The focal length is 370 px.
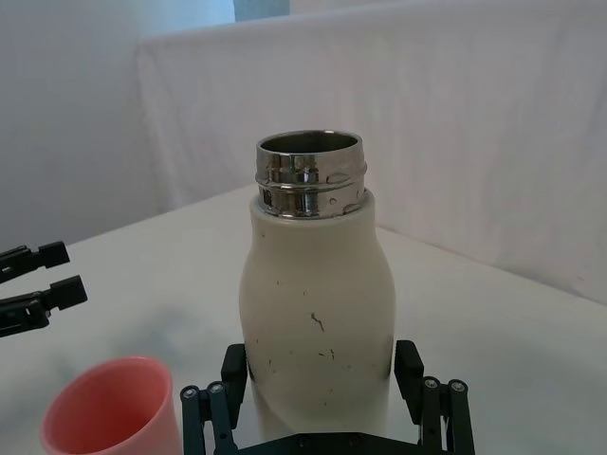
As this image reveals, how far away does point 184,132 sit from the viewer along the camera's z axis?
2.838ft

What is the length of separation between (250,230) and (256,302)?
44.5 centimetres

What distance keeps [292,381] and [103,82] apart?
0.931 metres

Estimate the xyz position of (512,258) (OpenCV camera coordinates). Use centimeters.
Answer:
(24.5, 3.0, 44.1)

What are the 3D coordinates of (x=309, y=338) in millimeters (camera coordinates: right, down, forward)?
(1, 38, 135)

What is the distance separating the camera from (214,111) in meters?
0.753

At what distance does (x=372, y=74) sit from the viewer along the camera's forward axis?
18.93 inches

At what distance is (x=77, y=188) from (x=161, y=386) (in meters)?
0.819

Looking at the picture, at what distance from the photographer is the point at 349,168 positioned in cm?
13.3

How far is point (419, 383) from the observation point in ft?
0.491

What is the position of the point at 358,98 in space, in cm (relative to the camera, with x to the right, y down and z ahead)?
(7.2, -18.5, 50.8)

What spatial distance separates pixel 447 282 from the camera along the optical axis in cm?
44.1

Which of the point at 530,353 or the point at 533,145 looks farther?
the point at 533,145

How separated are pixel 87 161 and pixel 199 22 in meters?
0.452

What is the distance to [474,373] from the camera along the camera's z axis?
31.7 cm

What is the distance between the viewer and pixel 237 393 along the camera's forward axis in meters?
0.151

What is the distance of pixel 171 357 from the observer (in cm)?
35.0

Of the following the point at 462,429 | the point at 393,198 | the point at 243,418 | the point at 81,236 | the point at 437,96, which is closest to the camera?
the point at 462,429

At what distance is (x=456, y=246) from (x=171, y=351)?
0.366 metres

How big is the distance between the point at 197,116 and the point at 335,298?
0.765 meters

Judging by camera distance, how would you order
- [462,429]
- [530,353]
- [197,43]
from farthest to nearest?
[197,43] → [530,353] → [462,429]

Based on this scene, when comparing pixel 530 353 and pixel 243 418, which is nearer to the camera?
pixel 243 418
